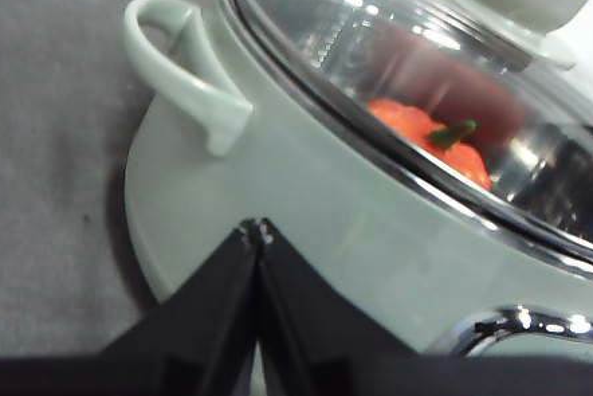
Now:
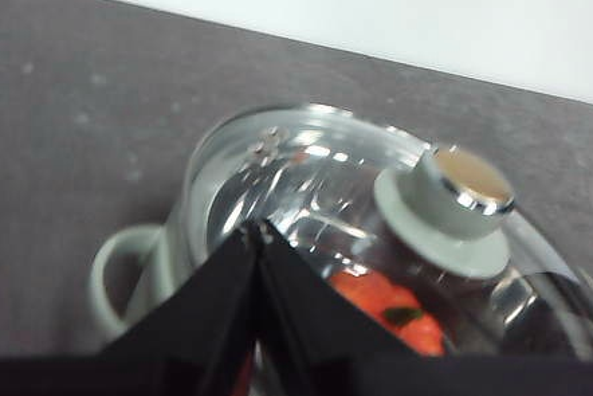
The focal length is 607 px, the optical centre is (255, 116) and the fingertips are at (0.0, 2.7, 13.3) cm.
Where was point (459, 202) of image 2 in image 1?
out of view
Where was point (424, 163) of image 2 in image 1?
out of view
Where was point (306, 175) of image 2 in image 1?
[337, 21]
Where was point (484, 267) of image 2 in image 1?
[552, 53]
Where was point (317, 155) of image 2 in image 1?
[350, 0]
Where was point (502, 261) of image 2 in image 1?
[569, 56]
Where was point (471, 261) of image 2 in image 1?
[540, 45]
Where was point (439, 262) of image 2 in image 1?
[511, 40]
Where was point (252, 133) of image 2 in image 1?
out of view
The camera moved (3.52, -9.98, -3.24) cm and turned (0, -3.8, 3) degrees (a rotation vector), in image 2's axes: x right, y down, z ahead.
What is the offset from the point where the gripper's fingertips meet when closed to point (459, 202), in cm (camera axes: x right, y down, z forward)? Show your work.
Match in image 1: out of view, so can't triangulate
Depth ~ 26.5 cm
Right of the camera = (x - centre x) * depth / focal length = (459 - 255) * 26.5 / 607 = 8.9 cm
Down from the camera = (y - centre y) * depth / focal length = (202 - 116) * 26.5 / 607 = 3.8 cm
From the fingertips = (right, down, depth) - fingertips = (8.9, 3.8, 26.5) - (0.0, 2.7, 13.3) = (8.9, 1.1, 13.2) cm
Between the fingers? no
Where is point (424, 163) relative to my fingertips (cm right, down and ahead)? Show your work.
Match in image 1: out of view, so can't triangulate
Depth ~ 28.4 cm
Right of the camera = (x - centre x) * depth / focal length = (424 - 255) * 28.4 / 607 = 7.9 cm
Down from the camera = (y - centre y) * depth / focal length = (163 - 116) * 28.4 / 607 = 2.2 cm
From the fingertips = (right, down, depth) - fingertips = (7.9, 2.2, 28.4) - (0.0, 2.7, 13.3) = (7.9, -0.5, 15.1) cm
Between the fingers? no
